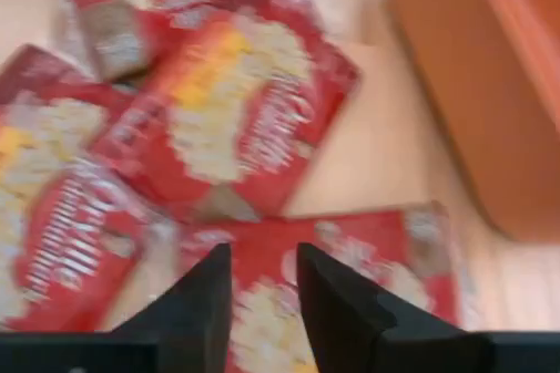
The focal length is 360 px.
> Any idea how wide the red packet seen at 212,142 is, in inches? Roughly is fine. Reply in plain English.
A grasp on the red packet seen at 212,142 requires a jaw opening of about 4 inches.
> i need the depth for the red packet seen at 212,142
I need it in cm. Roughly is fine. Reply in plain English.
The distance between the lens and the red packet seen at 212,142 is 21 centimeters.
